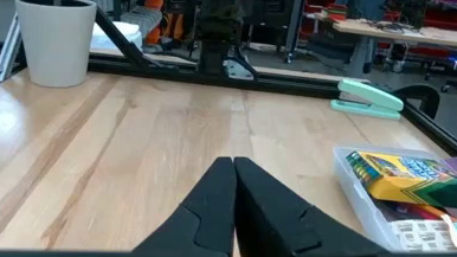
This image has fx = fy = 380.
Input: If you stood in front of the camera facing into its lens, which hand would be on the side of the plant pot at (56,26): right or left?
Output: right
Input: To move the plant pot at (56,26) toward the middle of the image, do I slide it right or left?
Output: right
